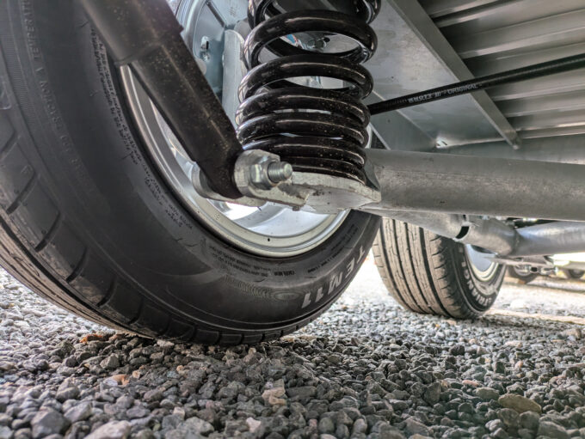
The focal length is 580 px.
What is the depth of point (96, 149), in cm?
66.5
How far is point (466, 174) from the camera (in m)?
0.78
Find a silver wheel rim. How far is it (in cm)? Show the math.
Location: (481, 264)
Edges: (465, 245), (492, 277)
Size in the image = √((492 − 465)² + (277 − 245)²) = 42 px
Real size ≈ 10.9 cm
Distance from the camera = focal length × real size / size in the image = 580 × 10.9 / 42 = 150.5 cm
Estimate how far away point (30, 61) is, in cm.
64.5
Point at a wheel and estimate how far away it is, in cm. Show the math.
Location: (434, 271)
Edges: (374, 244), (495, 299)
Size in the image = √((495 − 374)² + (299 − 244)²) = 133 px
Real size ≈ 29.3 cm
Distance from the camera = focal length × real size / size in the image = 580 × 29.3 / 133 = 127.8 cm
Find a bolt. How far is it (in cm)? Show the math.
Location: (269, 173)
Edges: (250, 175), (292, 169)
Size in the image = √((292 − 250)² + (175 − 169)²) = 42 px
Real size ≈ 4.5 cm
Distance from the camera = focal length × real size / size in the image = 580 × 4.5 / 42 = 62.1 cm
